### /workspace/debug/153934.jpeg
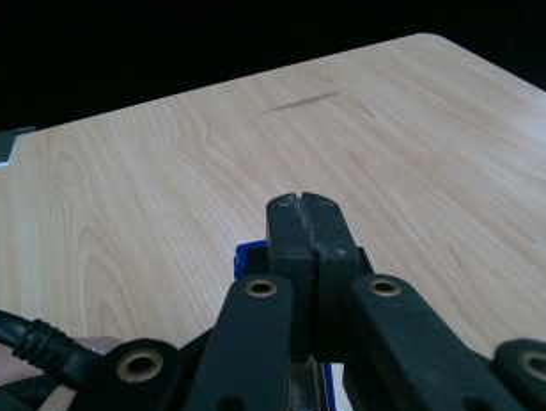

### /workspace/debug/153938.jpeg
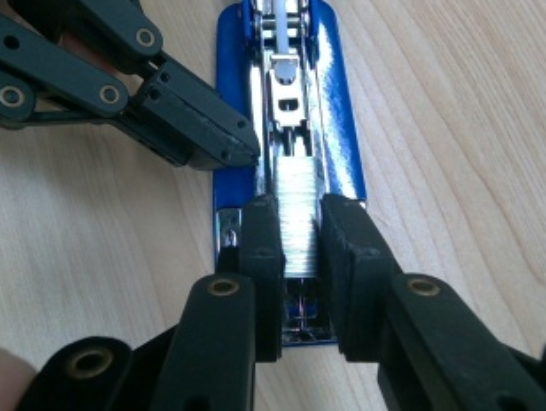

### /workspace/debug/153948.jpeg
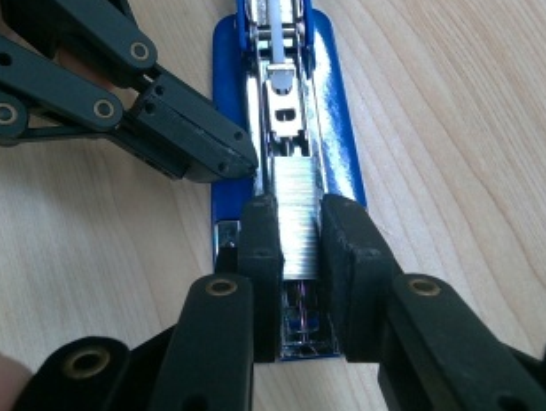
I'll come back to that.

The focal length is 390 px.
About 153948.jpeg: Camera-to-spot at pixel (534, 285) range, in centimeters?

14.4 cm

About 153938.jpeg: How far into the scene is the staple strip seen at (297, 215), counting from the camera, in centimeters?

9.7 cm

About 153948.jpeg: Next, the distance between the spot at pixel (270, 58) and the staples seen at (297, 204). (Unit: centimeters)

5.8 cm

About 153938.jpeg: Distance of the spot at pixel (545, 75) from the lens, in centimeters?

16.2 cm

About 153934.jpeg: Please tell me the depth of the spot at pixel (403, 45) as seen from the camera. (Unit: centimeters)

48.6 cm

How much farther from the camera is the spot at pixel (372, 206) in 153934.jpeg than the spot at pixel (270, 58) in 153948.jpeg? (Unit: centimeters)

16.8 cm

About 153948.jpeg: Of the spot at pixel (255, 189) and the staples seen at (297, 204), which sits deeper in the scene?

the spot at pixel (255, 189)

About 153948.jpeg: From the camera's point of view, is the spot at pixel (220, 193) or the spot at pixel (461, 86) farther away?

the spot at pixel (461, 86)

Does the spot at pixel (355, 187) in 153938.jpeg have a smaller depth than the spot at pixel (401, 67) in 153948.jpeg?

yes

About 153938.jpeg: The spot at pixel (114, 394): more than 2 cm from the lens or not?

yes

